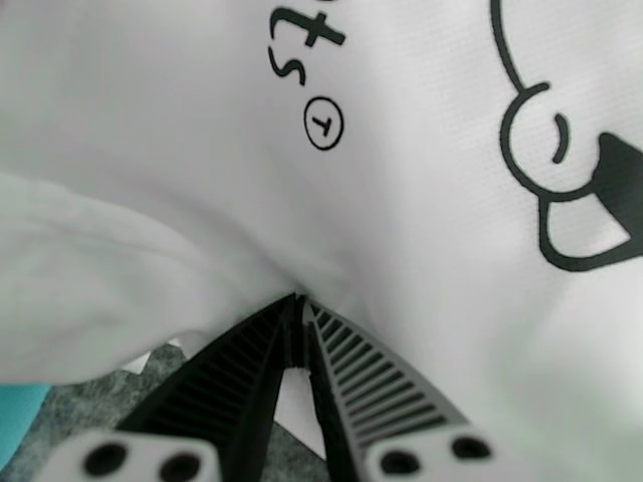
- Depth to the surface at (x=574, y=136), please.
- 123 millimetres.
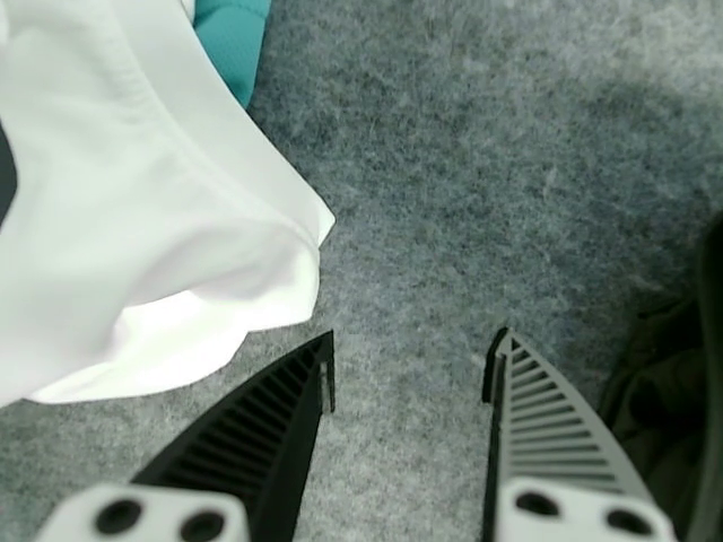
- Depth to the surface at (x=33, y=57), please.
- 102 millimetres.
